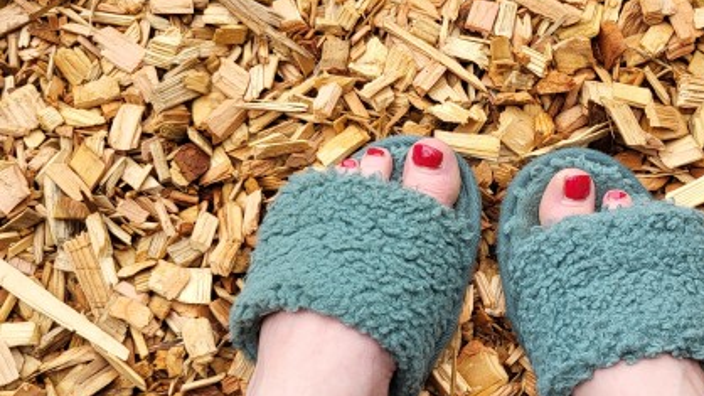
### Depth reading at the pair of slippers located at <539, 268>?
roughly 74.8cm

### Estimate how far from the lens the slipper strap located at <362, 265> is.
roughly 74.1cm

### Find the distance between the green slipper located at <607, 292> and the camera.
roughly 74.7cm

